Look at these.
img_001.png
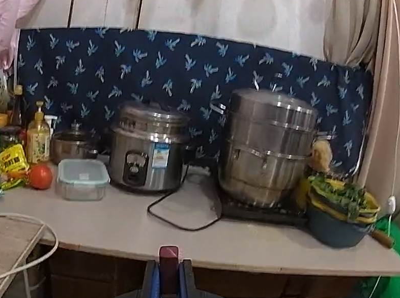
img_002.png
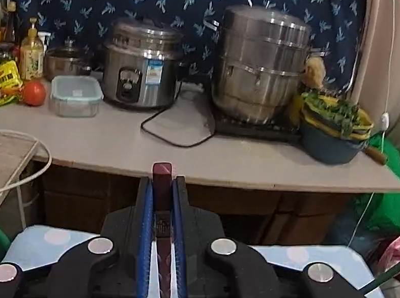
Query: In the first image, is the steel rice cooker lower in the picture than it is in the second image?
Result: yes
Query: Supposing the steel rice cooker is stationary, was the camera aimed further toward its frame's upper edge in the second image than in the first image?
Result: no
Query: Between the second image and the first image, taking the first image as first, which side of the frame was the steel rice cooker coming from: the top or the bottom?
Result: the bottom
